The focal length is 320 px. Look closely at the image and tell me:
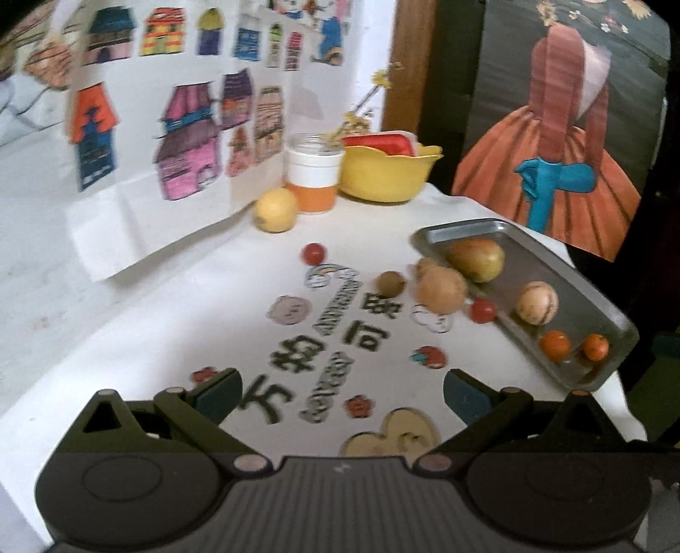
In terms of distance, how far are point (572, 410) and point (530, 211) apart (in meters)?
0.873

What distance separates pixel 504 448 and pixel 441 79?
86.4 cm

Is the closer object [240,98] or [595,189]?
[240,98]

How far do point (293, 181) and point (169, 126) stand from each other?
0.216 m

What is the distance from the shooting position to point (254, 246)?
0.352m

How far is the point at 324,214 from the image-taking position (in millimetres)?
451

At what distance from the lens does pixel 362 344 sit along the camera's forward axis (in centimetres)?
25.0

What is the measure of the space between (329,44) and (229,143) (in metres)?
0.294

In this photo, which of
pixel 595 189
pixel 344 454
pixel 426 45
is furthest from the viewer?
pixel 595 189

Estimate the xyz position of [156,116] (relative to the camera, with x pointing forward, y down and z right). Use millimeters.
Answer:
(197, -149, -156)

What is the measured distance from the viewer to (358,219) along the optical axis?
0.451 m

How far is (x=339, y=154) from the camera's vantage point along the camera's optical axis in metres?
0.402

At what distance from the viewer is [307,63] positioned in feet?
1.223

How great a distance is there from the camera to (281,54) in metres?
0.312

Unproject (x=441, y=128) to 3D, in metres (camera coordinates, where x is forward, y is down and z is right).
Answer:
(0.726, -0.444, 0.263)

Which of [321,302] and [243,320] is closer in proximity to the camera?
[243,320]

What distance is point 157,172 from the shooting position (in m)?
0.226

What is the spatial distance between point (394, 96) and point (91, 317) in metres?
0.629

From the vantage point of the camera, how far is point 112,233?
200mm

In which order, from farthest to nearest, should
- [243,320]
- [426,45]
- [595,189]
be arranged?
[595,189] → [426,45] → [243,320]

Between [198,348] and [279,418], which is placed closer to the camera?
[279,418]

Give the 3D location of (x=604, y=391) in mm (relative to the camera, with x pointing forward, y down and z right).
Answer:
(221, 96, 260)

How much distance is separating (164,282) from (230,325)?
0.306 feet
